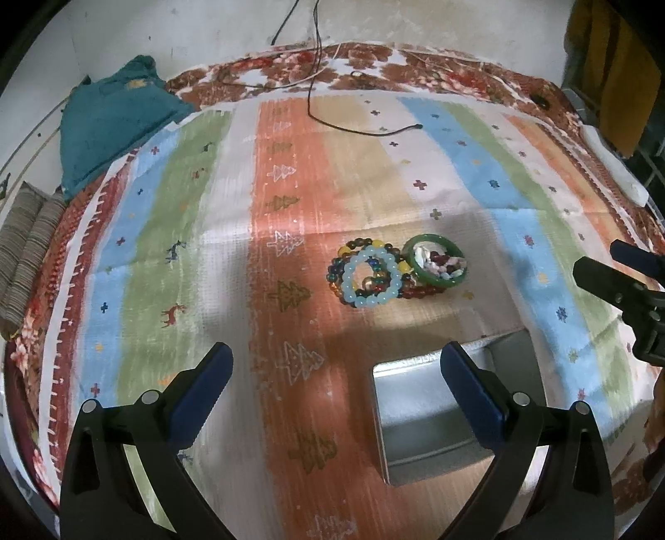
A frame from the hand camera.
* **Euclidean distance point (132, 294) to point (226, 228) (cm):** 15.2
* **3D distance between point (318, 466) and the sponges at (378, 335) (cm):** no sponges in this image
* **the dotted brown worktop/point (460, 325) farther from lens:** no dotted brown worktop visible
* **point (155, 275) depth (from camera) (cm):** 25.8
